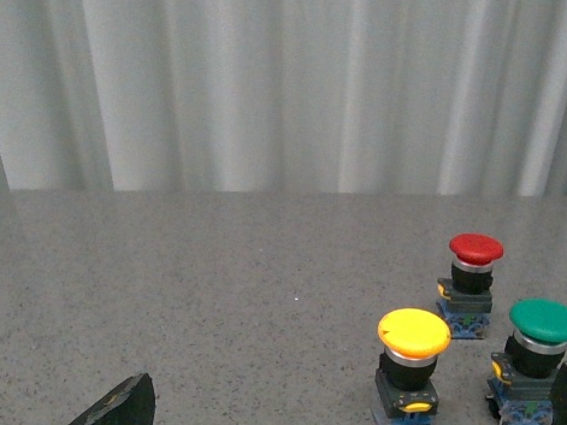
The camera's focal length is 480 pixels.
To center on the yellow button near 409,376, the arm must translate right.
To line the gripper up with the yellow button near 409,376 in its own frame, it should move 0.051 metres to the right and 0.105 metres down.
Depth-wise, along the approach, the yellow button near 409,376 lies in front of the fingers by 0.124 metres.
